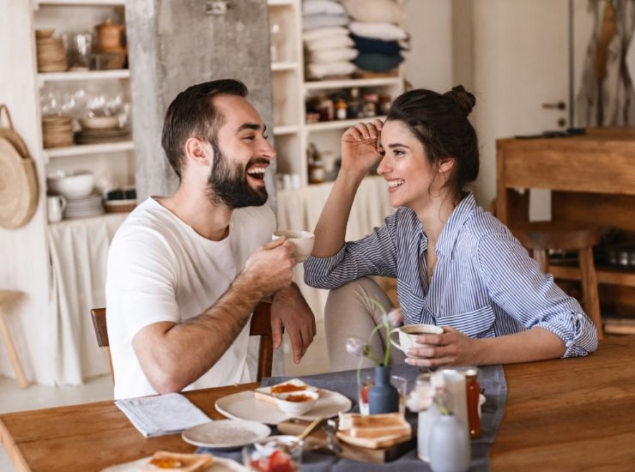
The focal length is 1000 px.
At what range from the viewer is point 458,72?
7.66 metres

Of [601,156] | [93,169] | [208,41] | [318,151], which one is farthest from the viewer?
[318,151]

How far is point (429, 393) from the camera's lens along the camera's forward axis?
1647 mm

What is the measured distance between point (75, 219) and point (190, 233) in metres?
2.71

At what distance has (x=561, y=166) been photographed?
4867 mm

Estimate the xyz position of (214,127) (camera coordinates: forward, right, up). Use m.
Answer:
(2.71, -0.28, 0.30)

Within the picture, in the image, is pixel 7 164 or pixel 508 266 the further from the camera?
pixel 7 164

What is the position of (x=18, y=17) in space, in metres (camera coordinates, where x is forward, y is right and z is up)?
(4.99, -1.50, 1.09)

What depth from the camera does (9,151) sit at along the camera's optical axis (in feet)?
16.4

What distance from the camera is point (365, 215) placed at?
6387mm

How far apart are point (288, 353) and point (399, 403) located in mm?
3815

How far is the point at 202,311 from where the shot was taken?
2.64 m

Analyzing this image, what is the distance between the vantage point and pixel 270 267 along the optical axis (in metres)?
2.43

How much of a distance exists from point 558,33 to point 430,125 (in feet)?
17.4

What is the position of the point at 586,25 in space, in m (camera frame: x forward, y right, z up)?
(7.62, 2.06, 1.61)

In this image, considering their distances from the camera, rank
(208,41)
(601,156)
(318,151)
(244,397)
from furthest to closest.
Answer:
(318,151)
(601,156)
(208,41)
(244,397)

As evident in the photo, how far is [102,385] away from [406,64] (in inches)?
139

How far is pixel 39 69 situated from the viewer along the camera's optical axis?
5.01 m

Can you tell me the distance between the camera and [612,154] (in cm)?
461

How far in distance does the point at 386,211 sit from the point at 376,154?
135 inches

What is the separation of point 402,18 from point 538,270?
4276 millimetres

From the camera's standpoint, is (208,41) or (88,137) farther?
(88,137)
